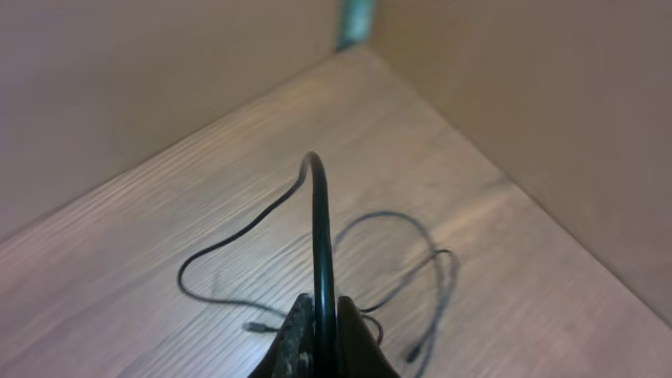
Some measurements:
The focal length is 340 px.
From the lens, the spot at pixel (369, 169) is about 57 cm away.
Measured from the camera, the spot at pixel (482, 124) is 56 cm away.
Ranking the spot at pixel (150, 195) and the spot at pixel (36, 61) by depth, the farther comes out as the spot at pixel (150, 195).
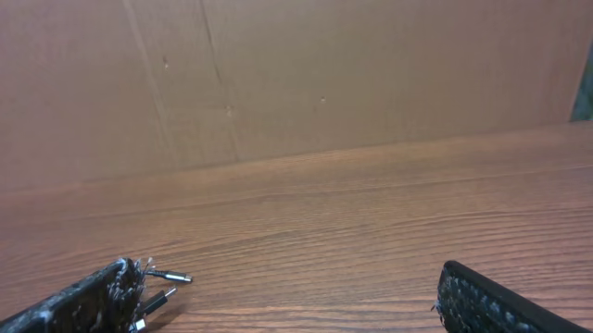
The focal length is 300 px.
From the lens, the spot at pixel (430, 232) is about 37 cm away.
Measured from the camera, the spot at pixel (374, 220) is 41 cm away.
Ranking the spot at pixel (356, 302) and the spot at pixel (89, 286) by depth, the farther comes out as the spot at pixel (356, 302).
